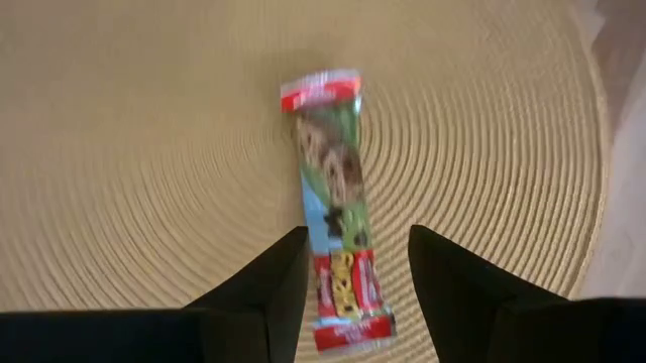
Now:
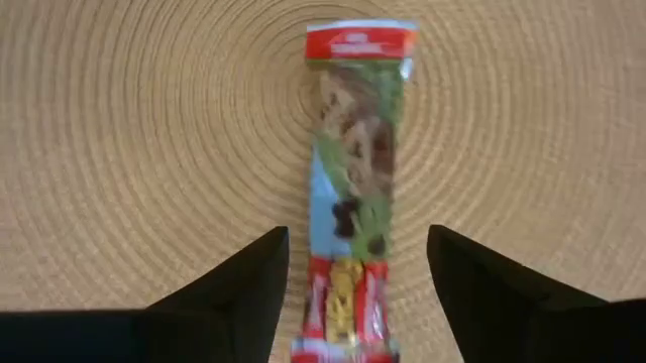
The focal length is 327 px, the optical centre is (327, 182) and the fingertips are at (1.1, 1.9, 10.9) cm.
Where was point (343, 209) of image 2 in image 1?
[331, 217]
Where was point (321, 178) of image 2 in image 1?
[311, 197]
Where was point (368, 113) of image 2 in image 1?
[336, 143]
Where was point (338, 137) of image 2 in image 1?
[317, 166]
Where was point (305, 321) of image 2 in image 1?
[319, 304]
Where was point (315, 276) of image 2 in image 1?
[320, 269]
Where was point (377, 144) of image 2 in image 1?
[346, 164]
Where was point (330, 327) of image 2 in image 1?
[339, 305]
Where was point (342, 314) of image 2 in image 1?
[346, 293]
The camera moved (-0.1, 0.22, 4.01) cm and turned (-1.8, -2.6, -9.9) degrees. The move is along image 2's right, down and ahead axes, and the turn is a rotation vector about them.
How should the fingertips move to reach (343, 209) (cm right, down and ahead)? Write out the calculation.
Match in image 1: (331, 217)
Lens distortion: small
Corrected for the turn = (331, 217) rotated by (1.8, 2.6, 9.9) degrees = (341, 208)
Parallax in x = 341 − 343 = -2 px, too small to triangulate
Depth ≈ 12.1 cm
Right of the camera = (x − centre x) × depth ÷ focal length = (343 − 327) × 12.1 ÷ 327 = 0.6 cm
Down from the camera = (y − centre y) × depth ÷ focal length = (209 − 182) × 12.1 ÷ 327 = 1.0 cm
Offset = (right, down, depth) − fingertips = (0.6, 1.0, 12.1) − (1.1, 1.9, 10.9) = (-0.5, -0.9, 1.2) cm
Is that point where the fingertips would close? maybe
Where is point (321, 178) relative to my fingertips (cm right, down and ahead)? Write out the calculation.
Match in image 1: (311, 197)
Lens distortion: small
Corrected for the turn = (311, 197) rotated by (1.8, 2.6, 9.9) degrees = (324, 185)
Parallax in y = 185 − 178 = 7 px, too small to triangulate
Depth ≈ 12.3 cm
Right of the camera = (x − centre x) × depth ÷ focal length = (321 − 327) × 12.3 ÷ 327 = -0.2 cm
Down from the camera = (y − centre y) × depth ÷ focal length = (178 − 182) × 12.3 ÷ 327 = -0.2 cm
Offset = (right, down, depth) − fingertips = (-0.2, -0.2, 12.3) − (1.1, 1.9, 10.9) = (-1.3, -2.1, 1.4) cm
Is that point where the fingertips would close? no
